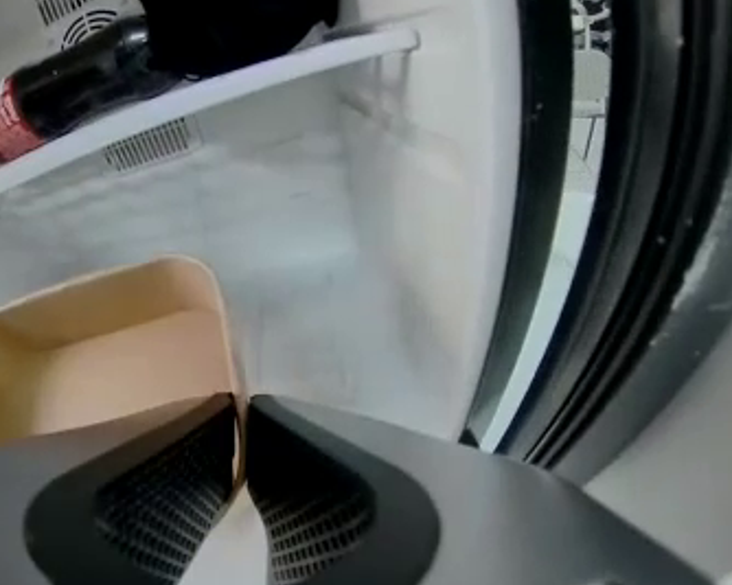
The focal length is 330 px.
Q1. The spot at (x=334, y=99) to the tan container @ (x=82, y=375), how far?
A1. roughly 265 millimeters

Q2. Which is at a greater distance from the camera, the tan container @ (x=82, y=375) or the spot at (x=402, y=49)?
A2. The tan container @ (x=82, y=375) is further.

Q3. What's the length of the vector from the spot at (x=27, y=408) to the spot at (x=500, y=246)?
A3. Looks like 229 millimeters.

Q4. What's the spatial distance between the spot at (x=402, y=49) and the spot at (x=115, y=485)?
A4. The distance is about 144 millimeters.

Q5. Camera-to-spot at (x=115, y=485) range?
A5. 52 millimeters, roughly.

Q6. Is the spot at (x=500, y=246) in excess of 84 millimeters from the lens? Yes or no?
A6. yes

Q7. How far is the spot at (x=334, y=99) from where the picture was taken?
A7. Maybe 243 millimeters.

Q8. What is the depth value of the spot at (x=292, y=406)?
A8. Roughly 104 millimeters from the viewpoint.

